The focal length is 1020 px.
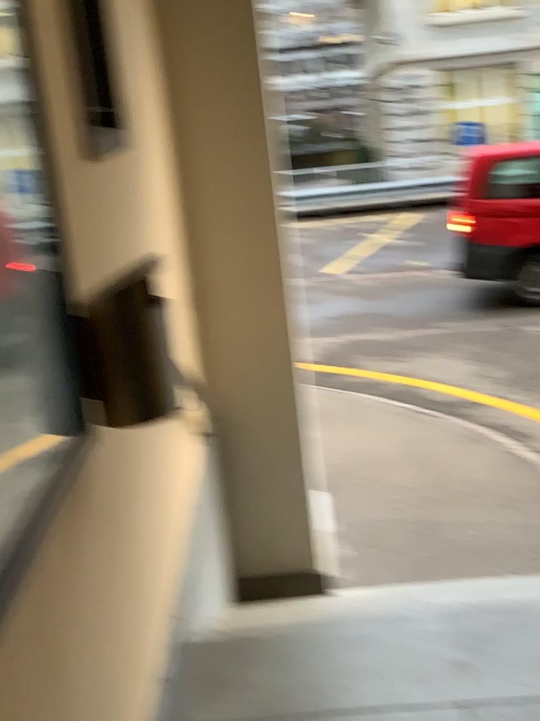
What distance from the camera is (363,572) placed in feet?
16.0

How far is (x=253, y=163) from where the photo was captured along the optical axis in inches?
173

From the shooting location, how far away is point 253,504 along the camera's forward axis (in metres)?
4.79

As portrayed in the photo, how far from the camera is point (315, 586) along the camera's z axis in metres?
4.88

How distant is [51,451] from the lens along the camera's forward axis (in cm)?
170

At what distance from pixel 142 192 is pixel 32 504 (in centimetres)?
258

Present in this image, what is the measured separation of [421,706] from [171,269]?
97.0 inches

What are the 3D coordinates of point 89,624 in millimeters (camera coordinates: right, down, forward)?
(-345, 507, 2062)

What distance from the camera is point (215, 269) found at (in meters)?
4.55

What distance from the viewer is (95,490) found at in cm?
235

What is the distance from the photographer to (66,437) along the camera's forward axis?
6.54 ft

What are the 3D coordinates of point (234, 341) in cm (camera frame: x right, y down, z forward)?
(-16, -9, 461)

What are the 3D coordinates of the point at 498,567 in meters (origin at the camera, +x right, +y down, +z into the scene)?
(1.03, 0.93, 4.67)

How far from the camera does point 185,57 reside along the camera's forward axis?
433 centimetres
